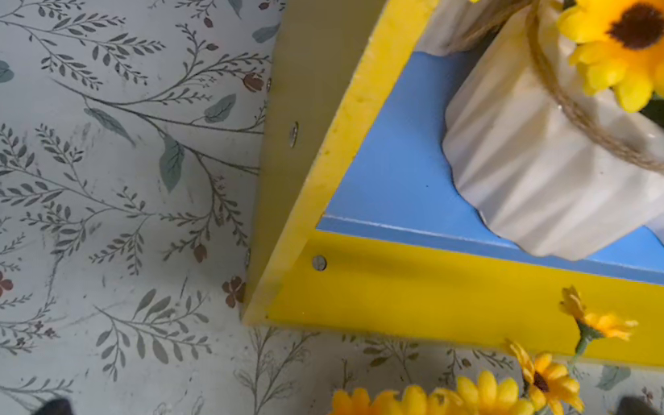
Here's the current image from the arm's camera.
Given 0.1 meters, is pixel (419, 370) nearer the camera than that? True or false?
false
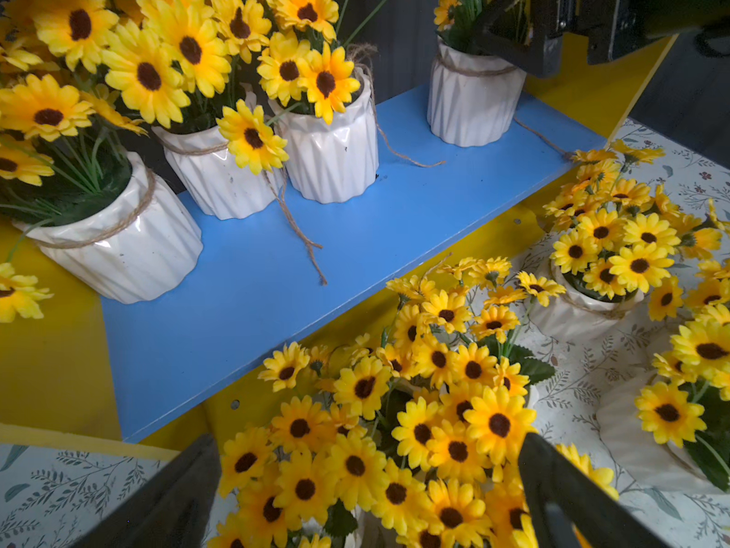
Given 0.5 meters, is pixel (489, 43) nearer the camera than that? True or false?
true
